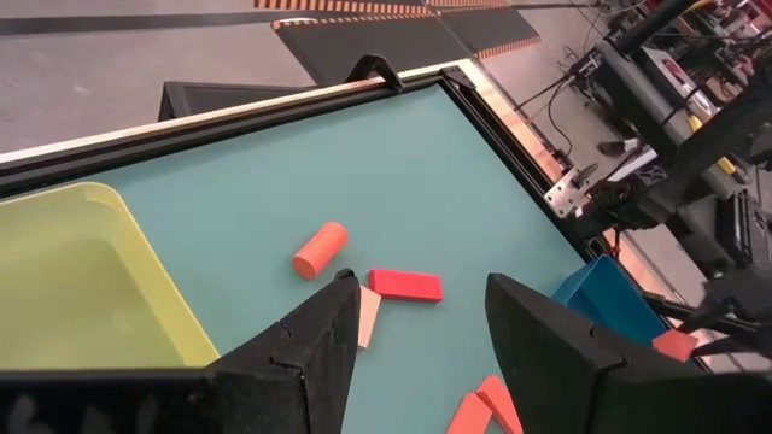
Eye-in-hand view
At its longest, the salmon cylinder at 321,248 measures roughly 7 cm.
In reality, the salmon cylinder at 321,248 is 3 cm wide.
The estimated depth of the red bar at 404,286 from the camera is 44 cm.
